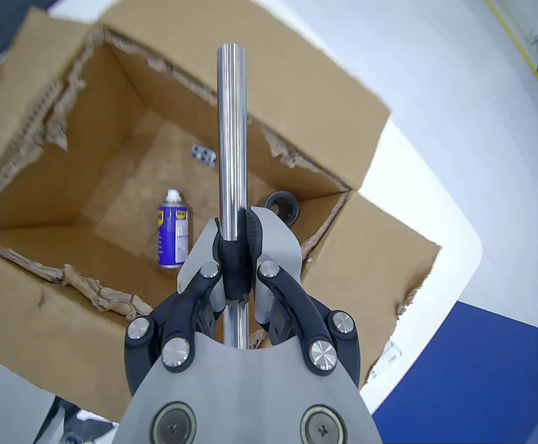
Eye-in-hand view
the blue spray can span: 117 mm.
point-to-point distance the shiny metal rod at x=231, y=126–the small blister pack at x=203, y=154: 240 mm.
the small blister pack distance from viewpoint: 329 mm.
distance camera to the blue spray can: 298 mm.
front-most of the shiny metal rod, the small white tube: The shiny metal rod.
